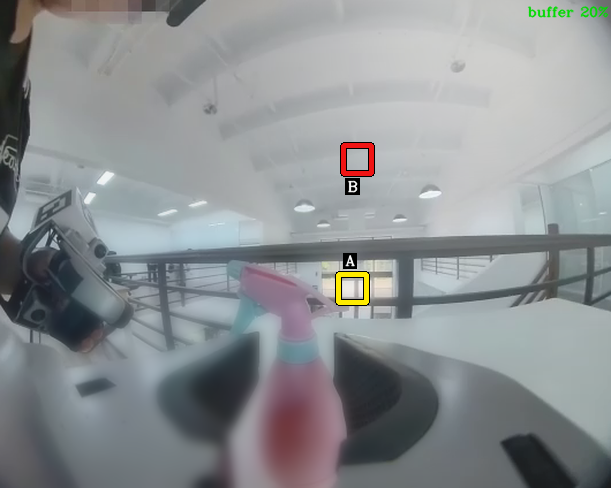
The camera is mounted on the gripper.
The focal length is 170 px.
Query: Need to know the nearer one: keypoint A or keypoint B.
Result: The closer one is keypoint B.
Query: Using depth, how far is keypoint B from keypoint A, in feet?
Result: Best guess: 11.0 ft.
